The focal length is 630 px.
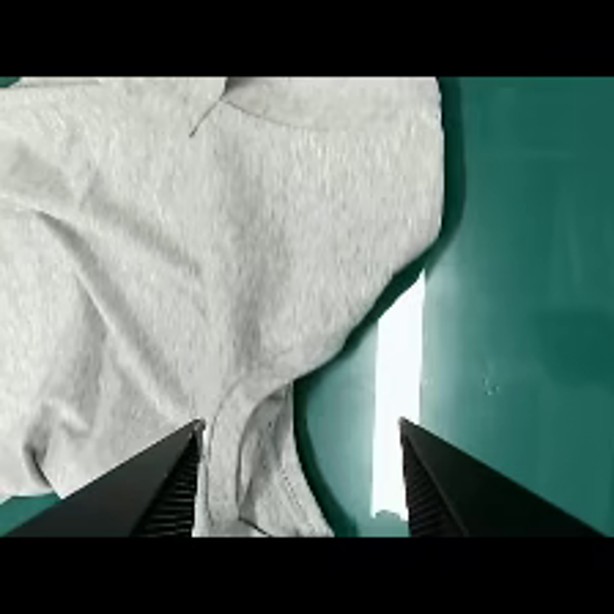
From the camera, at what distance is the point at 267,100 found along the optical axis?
348mm

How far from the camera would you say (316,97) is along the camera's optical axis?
0.333 m

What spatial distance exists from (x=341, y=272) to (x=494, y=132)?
99 millimetres

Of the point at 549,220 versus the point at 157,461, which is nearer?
the point at 157,461

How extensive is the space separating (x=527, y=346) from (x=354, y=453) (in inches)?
4.34

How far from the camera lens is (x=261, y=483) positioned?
1.232 ft

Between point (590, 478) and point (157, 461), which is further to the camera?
point (590, 478)

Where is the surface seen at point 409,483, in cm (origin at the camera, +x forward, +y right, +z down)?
(15.4, 3.5, 3.5)

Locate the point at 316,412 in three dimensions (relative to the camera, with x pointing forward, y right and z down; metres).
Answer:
(0.366, 0.029, 0.042)

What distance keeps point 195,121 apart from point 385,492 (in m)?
0.239

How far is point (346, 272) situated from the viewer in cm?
33.1

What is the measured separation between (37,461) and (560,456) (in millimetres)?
361

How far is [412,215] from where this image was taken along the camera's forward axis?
0.310m

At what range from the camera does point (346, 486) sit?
0.360 metres

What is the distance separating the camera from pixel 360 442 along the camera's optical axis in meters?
0.353

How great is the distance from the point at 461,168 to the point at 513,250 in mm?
48

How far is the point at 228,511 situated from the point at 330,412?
0.086 metres

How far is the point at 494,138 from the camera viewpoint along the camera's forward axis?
0.302m

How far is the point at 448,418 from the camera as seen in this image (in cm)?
32.7

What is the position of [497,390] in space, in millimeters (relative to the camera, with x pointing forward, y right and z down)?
(314, 115, 25)
